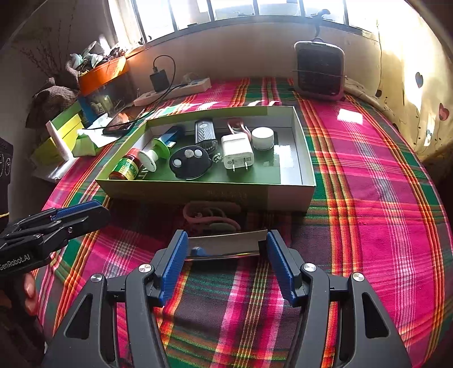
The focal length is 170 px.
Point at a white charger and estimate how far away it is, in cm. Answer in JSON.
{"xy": [237, 151], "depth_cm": 18.1}
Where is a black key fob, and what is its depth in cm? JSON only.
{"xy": [189, 163], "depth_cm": 18.8}
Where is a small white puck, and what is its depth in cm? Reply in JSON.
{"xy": [263, 138], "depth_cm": 19.3}
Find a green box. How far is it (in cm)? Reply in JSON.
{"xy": [204, 192], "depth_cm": 14.7}
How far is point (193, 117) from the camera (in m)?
0.25
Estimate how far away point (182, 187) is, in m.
0.15
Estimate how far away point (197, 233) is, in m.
0.15
